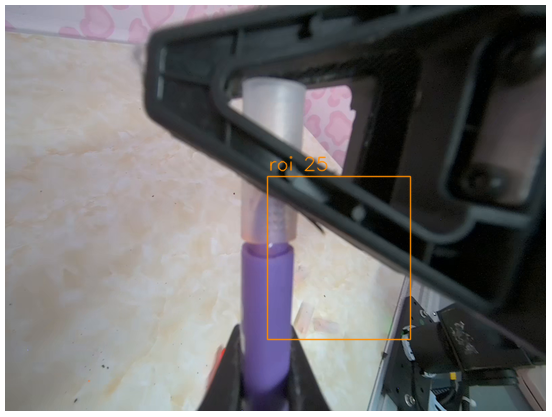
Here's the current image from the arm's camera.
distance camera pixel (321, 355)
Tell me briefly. It's about 311 millimetres away.
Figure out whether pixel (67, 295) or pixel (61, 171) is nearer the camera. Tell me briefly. Pretty sure it's pixel (67, 295).
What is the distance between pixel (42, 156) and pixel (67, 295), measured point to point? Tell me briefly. I'd say 164 millimetres.
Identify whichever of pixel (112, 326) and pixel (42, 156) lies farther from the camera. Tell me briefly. Pixel (42, 156) lies farther out.
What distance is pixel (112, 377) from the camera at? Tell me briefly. Its depth is about 192 millimetres.
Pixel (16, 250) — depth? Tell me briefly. 199 millimetres.
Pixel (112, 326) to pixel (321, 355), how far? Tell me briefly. approx 254 millimetres
